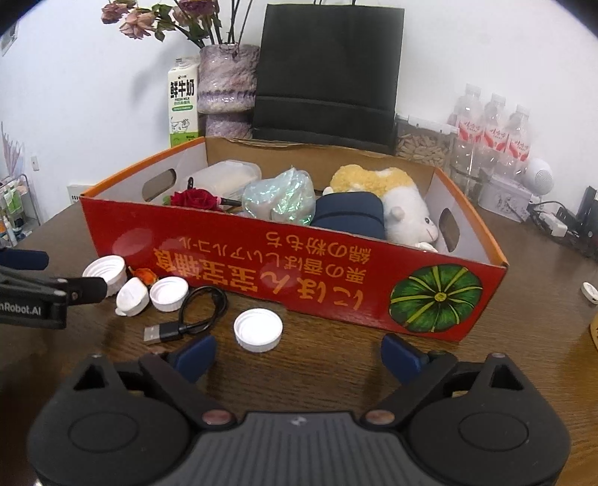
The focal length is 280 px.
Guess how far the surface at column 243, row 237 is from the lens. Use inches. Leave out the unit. 6.4
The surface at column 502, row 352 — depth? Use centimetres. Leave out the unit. 17.1
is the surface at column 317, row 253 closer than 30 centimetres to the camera yes
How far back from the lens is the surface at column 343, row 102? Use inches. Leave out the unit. 16.4
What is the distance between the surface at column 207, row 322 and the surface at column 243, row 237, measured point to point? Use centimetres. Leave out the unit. 6.3
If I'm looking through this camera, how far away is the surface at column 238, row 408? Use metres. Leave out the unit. 0.135
